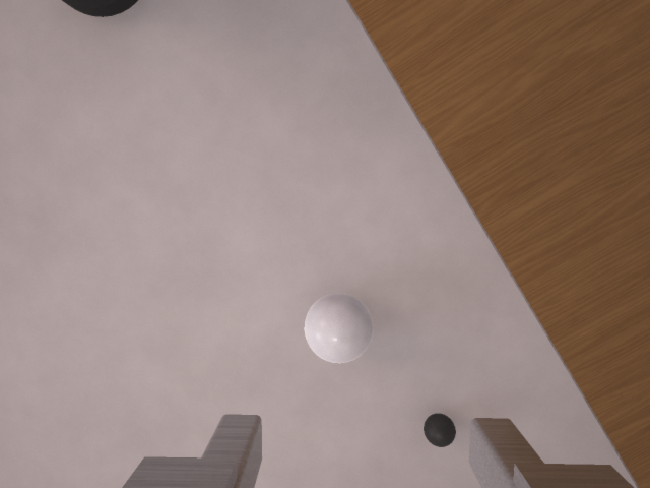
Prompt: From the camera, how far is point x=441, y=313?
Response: About 37.2 centimetres

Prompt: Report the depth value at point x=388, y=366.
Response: About 38.0 centimetres

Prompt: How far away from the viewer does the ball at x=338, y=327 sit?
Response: About 32.0 centimetres

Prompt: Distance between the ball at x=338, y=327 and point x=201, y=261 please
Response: About 14.0 centimetres

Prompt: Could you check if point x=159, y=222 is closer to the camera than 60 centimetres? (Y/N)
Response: Y

